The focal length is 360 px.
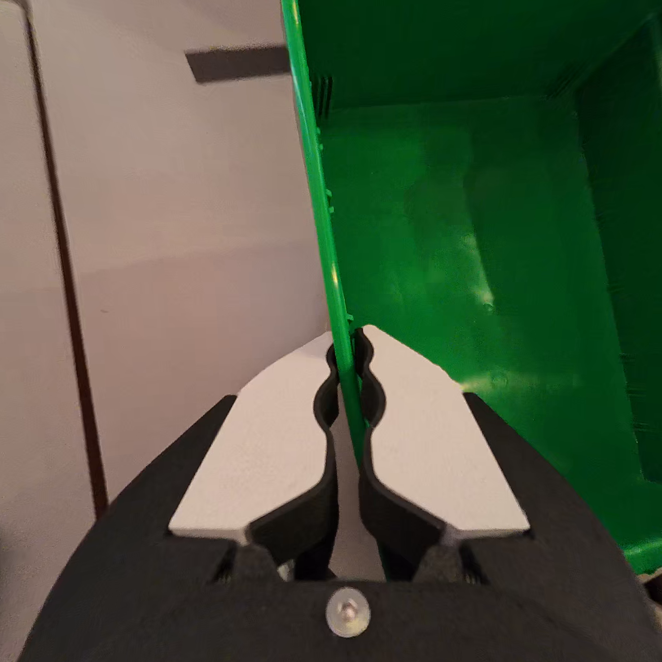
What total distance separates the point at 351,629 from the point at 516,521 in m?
0.033

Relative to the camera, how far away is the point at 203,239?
13.50 inches

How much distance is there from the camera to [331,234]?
0.120 meters

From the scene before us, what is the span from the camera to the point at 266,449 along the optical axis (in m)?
0.077

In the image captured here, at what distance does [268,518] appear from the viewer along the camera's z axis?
6.3cm

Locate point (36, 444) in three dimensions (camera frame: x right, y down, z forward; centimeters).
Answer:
(-21.6, 8.5, 27.4)

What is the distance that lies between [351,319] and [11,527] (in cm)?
29.3

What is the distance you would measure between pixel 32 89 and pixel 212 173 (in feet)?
0.643

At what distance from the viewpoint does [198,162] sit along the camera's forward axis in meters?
0.376

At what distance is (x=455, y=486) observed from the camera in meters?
0.067

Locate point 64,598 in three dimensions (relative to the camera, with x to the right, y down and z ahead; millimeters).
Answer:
(-40, 40, 53)

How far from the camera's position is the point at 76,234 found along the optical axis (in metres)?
0.335

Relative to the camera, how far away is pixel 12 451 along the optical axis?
27.1 cm

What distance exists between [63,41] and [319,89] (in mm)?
381

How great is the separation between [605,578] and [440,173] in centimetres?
21.9

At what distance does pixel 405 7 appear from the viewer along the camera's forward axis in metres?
0.177

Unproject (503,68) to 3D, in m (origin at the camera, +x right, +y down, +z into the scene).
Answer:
(0.100, -0.148, 0.214)
